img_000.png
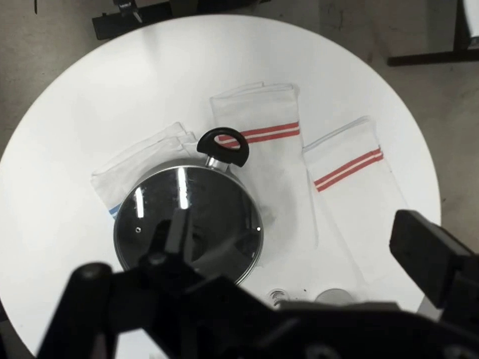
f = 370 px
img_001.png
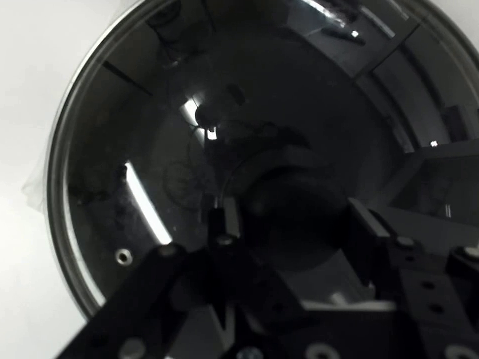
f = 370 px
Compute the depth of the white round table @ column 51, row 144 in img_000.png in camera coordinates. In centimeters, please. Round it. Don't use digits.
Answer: sixty-seven centimetres
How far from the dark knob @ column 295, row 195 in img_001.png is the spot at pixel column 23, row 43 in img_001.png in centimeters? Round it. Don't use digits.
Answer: twenty-nine centimetres
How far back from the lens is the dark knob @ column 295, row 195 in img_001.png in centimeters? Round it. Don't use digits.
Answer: sixteen centimetres
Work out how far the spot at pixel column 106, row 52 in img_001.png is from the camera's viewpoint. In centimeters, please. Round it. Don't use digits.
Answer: twenty centimetres
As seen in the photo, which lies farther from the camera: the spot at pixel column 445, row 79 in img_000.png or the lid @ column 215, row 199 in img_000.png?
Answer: the spot at pixel column 445, row 79 in img_000.png
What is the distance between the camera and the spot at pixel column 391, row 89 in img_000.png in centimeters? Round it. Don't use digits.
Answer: seventy-one centimetres
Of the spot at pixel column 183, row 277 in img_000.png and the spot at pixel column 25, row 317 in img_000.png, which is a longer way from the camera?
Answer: the spot at pixel column 25, row 317 in img_000.png
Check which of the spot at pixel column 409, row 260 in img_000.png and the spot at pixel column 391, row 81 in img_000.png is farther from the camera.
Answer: the spot at pixel column 391, row 81 in img_000.png
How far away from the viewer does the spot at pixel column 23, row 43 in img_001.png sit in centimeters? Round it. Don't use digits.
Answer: thirty-one centimetres
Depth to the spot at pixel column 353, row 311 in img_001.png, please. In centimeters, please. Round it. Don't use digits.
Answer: ten centimetres
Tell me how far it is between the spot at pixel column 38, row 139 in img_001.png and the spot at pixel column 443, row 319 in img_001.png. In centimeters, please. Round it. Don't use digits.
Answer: thirty-four centimetres
